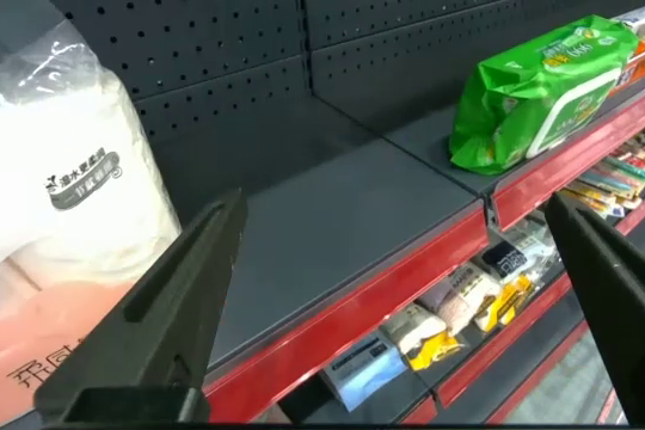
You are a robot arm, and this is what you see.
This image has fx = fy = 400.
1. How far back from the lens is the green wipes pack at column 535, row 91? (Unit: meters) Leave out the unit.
0.323
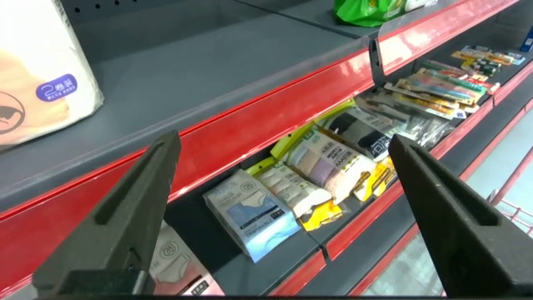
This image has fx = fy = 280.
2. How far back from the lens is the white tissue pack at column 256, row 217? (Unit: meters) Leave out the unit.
0.566
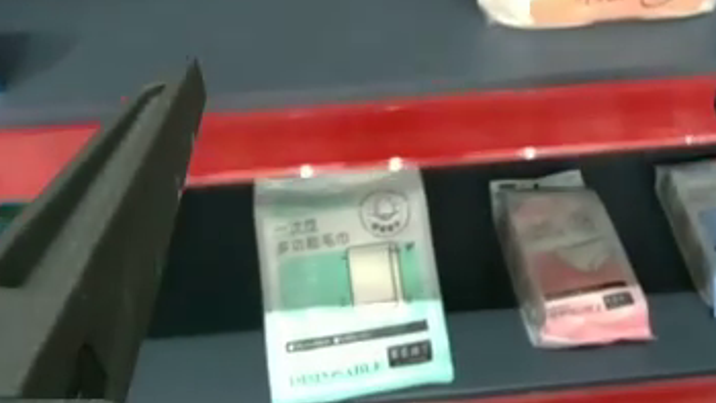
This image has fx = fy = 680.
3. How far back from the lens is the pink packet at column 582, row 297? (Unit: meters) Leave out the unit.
0.688
